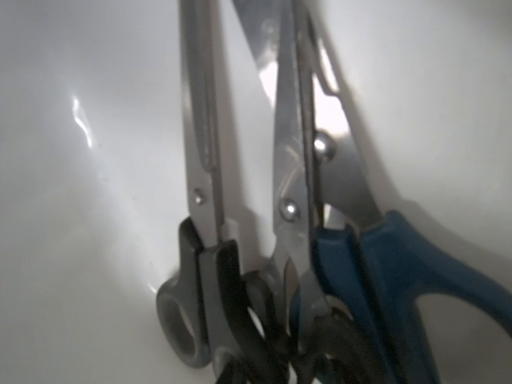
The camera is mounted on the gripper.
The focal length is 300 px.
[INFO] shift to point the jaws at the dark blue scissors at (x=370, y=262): Right: 2.2 cm / up: 4.0 cm
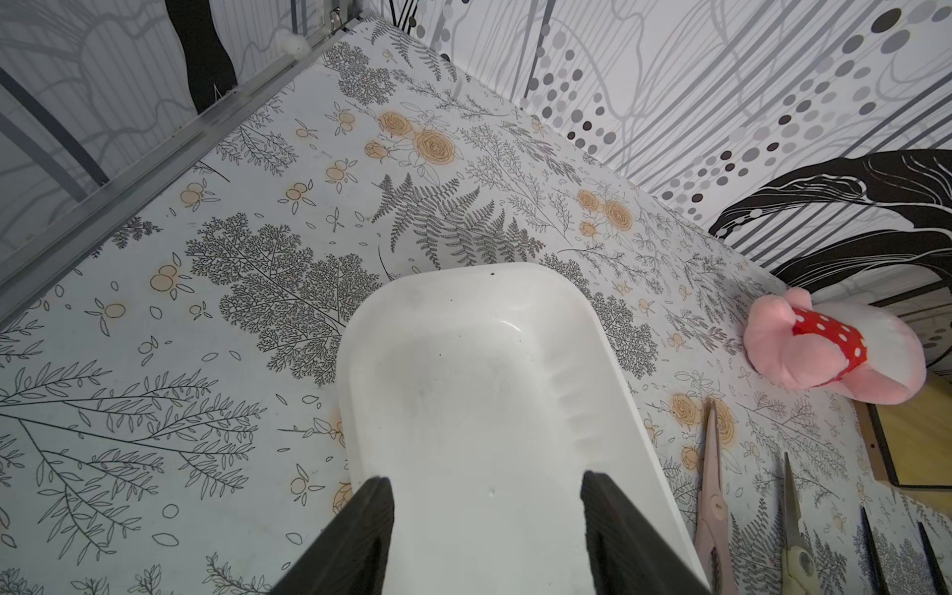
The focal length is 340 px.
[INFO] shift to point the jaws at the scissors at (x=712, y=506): Right: 18.4 cm / down: 17.2 cm
